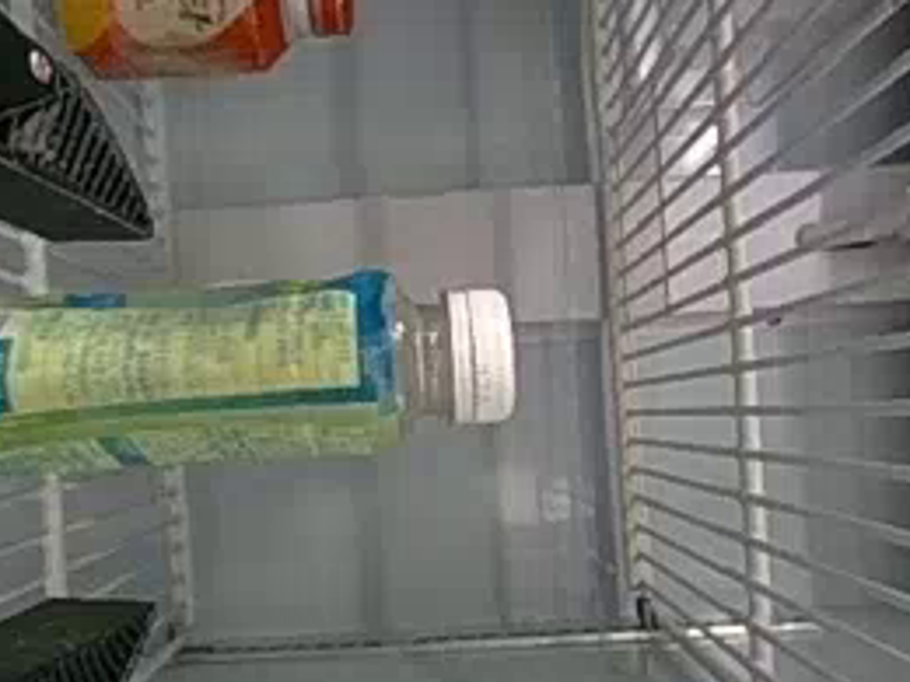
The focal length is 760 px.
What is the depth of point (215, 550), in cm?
49.1
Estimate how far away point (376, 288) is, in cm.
21.7
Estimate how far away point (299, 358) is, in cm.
20.5
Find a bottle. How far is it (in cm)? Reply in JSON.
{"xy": [85, 382], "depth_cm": 20.6}
